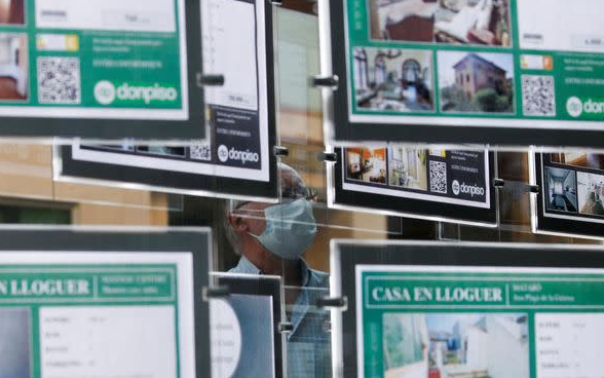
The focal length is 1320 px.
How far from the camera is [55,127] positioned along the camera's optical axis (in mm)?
3404

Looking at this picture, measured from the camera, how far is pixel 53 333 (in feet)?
10.8

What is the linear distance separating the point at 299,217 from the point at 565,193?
111 centimetres

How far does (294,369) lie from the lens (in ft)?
13.1

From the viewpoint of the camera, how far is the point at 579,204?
469cm

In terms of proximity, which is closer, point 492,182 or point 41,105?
point 41,105

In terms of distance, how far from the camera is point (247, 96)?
4014 mm

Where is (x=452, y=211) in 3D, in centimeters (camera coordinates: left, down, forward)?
(-50, 7, 434)

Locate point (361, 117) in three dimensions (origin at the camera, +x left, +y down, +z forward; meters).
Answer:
(-0.18, -0.22, 3.99)

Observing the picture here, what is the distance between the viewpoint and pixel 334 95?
3991mm

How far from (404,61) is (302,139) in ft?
1.30

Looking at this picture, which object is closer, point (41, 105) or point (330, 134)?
point (41, 105)

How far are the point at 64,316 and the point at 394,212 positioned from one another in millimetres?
1273

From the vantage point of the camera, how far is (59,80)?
134 inches

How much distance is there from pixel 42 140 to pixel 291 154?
3.03 feet

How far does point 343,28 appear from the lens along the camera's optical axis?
3986 millimetres

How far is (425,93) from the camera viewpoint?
4062 millimetres

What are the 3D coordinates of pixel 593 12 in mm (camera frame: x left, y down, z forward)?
(-944, -571, 4286)

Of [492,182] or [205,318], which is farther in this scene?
[492,182]

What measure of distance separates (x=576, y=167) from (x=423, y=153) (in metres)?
0.66

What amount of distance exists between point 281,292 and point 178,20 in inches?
36.1
